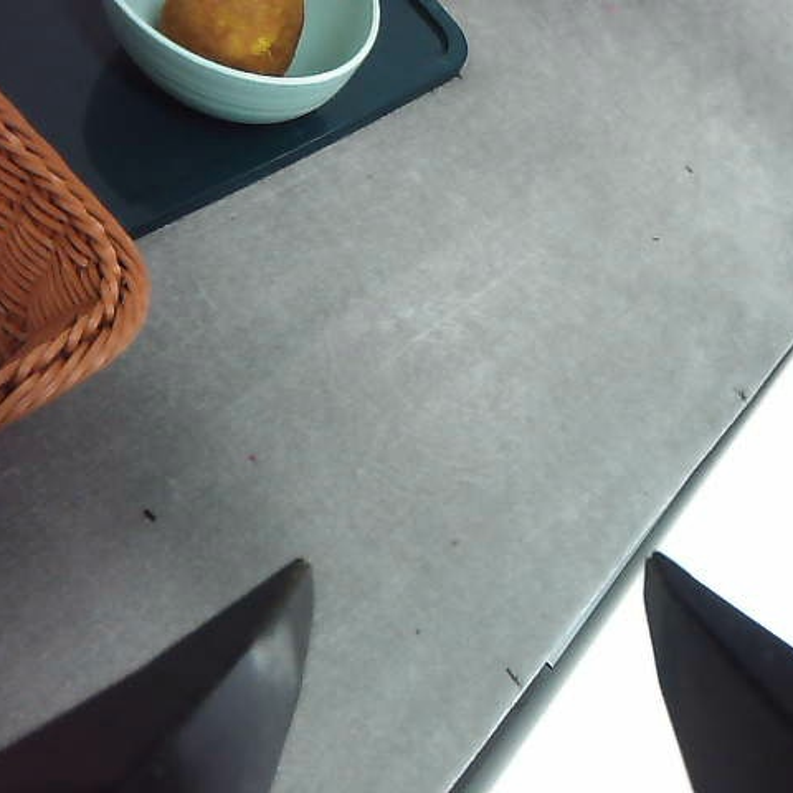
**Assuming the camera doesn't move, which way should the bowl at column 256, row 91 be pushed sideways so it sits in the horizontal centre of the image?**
Right.

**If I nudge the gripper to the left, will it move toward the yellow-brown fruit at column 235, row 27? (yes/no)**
Yes.

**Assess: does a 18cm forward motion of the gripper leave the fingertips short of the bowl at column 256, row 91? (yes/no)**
Yes.

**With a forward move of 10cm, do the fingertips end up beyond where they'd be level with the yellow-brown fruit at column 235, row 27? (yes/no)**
No.

